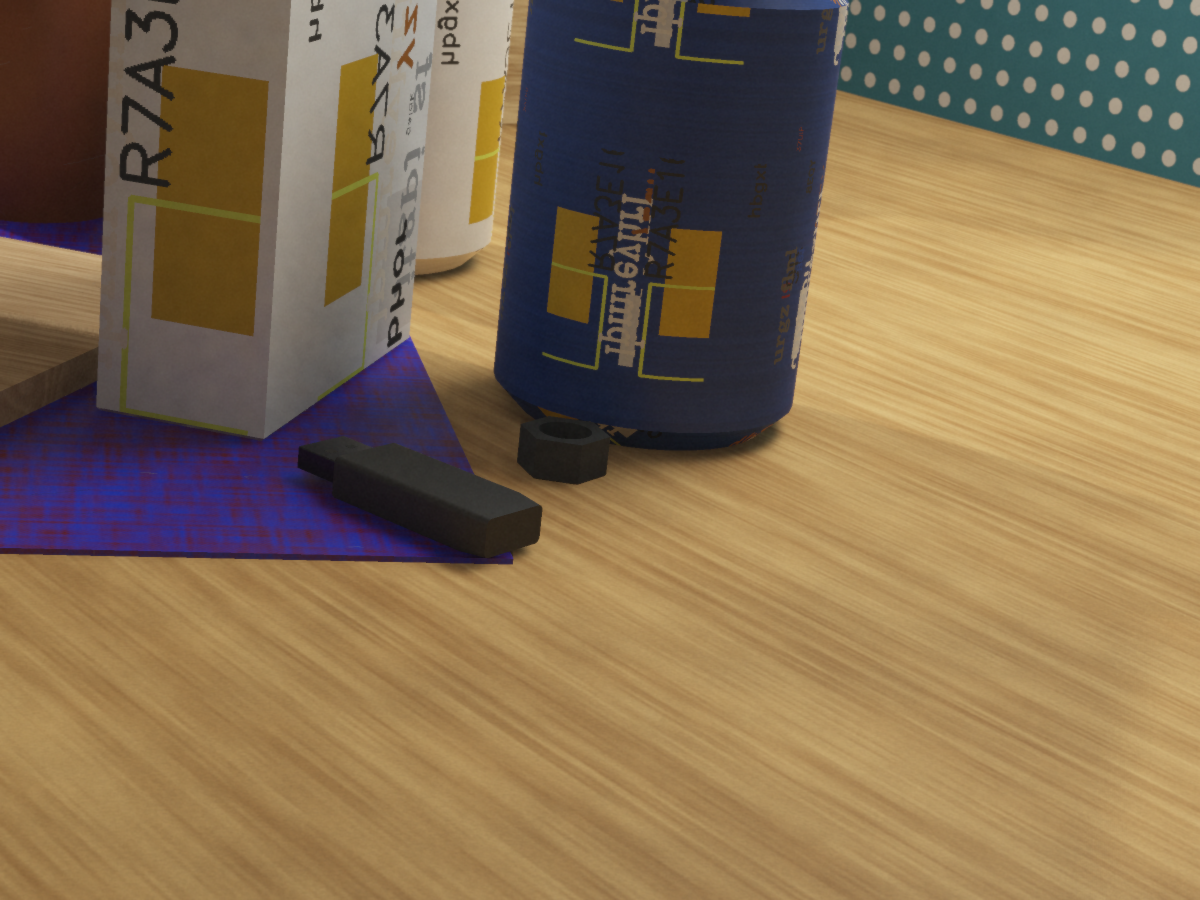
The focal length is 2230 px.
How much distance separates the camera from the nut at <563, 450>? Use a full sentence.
The camera sees the nut at <563, 450> at a depth of 17.5 inches.

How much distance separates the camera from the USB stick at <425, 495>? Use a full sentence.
The camera sees the USB stick at <425, 495> at a depth of 15.9 inches.

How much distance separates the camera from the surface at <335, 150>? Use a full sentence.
The camera sees the surface at <335, 150> at a depth of 18.0 inches.

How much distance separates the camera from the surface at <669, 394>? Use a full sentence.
The camera sees the surface at <669, 394> at a depth of 18.3 inches.

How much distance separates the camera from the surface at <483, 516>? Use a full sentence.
The camera sees the surface at <483, 516> at a depth of 15.7 inches.

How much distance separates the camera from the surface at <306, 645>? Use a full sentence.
The camera sees the surface at <306, 645> at a depth of 14.1 inches.

